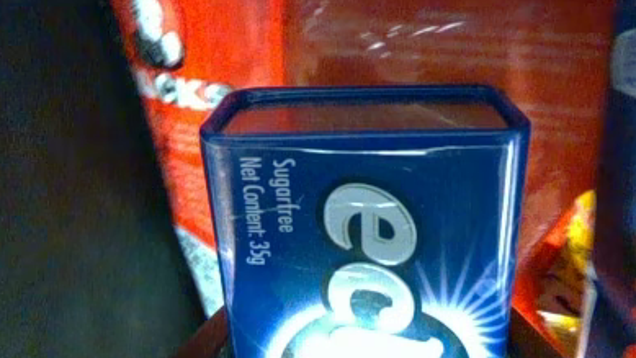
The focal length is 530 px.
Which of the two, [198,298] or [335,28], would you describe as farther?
[198,298]

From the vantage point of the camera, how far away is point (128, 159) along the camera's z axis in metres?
0.117

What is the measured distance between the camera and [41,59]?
94mm

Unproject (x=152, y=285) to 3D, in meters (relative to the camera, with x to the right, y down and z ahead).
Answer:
(-0.038, 0.024, 0.128)

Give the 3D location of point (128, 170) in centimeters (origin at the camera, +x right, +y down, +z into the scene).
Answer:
(-4.0, -0.2, 11.7)

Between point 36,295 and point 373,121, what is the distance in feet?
0.230

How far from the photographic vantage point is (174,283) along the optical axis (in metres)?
0.136

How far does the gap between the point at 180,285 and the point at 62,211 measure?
4.5cm

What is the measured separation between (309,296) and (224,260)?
0.011 meters

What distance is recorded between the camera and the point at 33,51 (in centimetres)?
9.3

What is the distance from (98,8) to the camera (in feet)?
0.345

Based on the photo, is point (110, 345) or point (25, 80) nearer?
point (25, 80)

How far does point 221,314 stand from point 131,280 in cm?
4.1

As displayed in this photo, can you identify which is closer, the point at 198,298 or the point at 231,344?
the point at 231,344

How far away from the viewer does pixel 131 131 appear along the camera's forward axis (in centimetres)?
11.8

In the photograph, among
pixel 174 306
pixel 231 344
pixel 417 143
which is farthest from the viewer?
pixel 174 306

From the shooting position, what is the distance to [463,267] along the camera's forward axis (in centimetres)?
6.1

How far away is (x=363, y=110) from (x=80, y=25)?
0.065 metres

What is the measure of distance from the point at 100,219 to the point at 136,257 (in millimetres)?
15

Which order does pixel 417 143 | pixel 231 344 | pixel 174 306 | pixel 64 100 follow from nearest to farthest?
pixel 417 143 → pixel 231 344 → pixel 64 100 → pixel 174 306

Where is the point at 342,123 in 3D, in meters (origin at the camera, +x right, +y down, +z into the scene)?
(0.003, -0.006, 0.060)

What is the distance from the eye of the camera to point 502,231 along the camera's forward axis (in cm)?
5.9

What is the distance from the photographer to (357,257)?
0.205 feet
